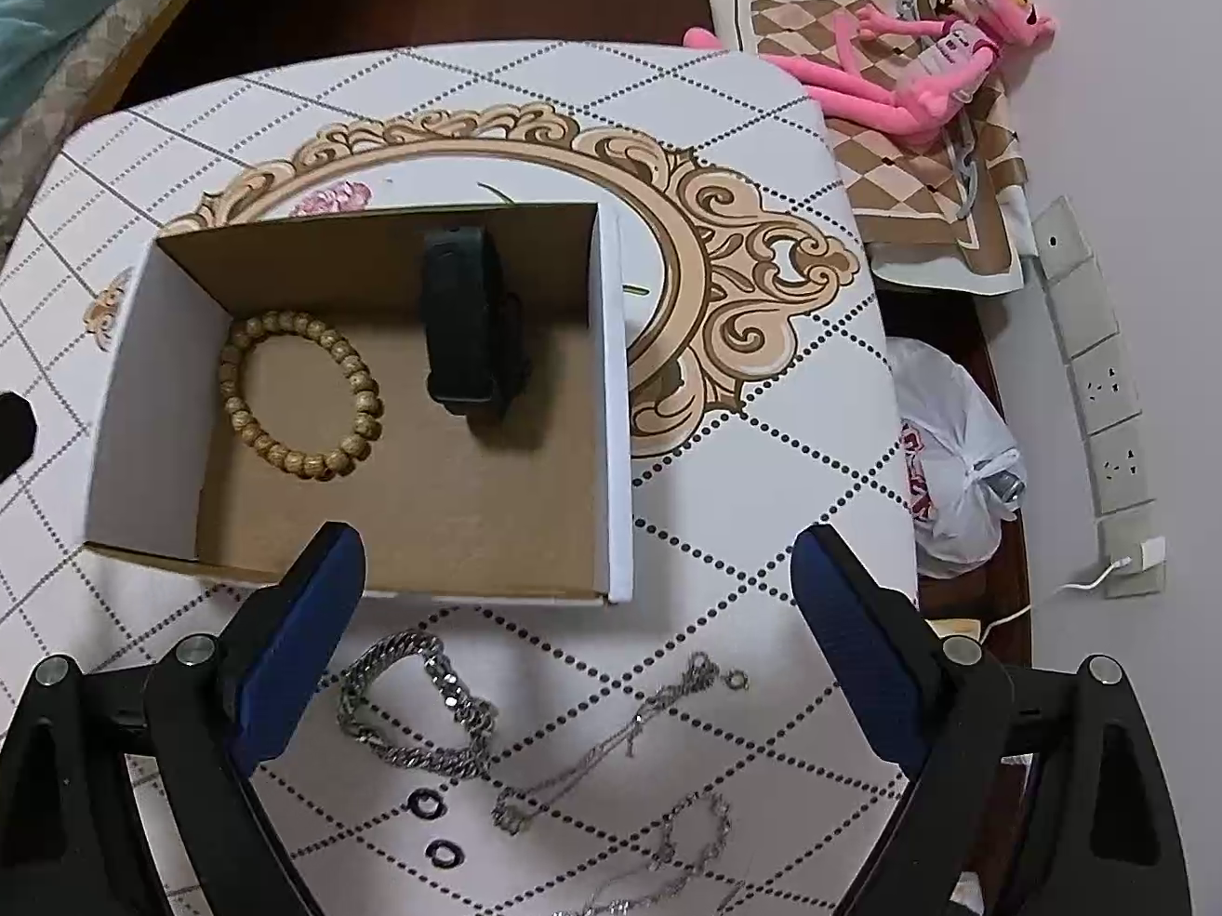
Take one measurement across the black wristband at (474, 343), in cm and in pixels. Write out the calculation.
True size: about 6.1 cm
Endpoints: (462, 227), (482, 414)
Size in the image = sqrt((482 - 462)^2 + (414 - 227)^2) = 188 px
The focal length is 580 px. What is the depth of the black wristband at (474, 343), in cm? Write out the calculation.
Distance from the camera = focal length * true size / size in the image = 580 * 6.1 / 188 = 18.8 cm
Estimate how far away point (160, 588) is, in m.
0.193
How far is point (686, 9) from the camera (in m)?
1.024
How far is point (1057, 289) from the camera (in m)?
0.485
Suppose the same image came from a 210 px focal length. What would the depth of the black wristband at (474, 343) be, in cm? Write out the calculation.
Distance from the camera = focal length * true size / size in the image = 210 * 6.1 / 188 = 6.8 cm
